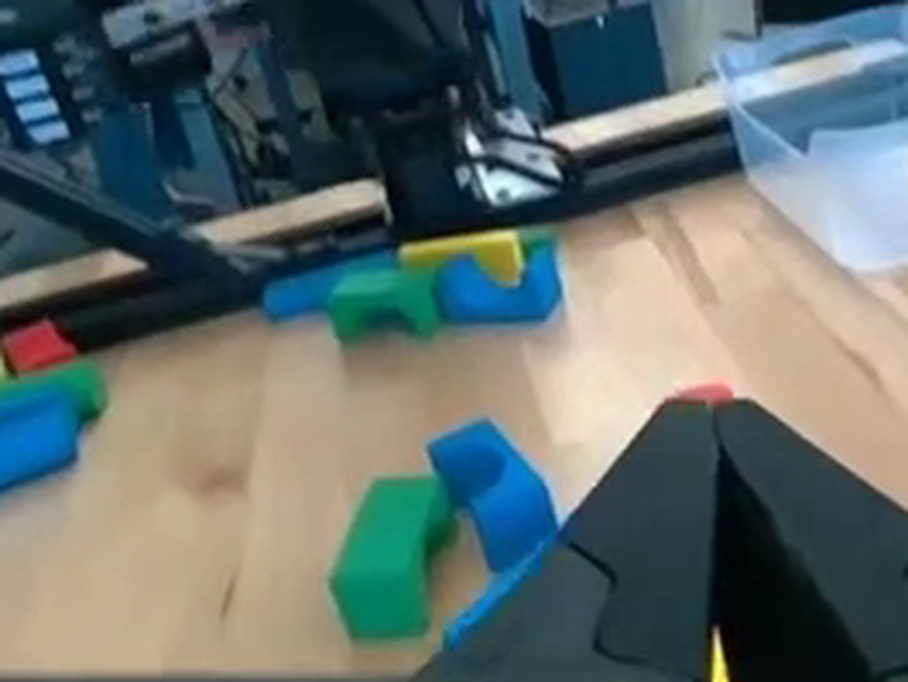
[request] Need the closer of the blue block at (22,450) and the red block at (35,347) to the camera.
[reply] The blue block is closest.
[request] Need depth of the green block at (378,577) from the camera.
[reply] Roughly 15.7 inches.
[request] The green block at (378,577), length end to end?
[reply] Estimated 2.5 inches.
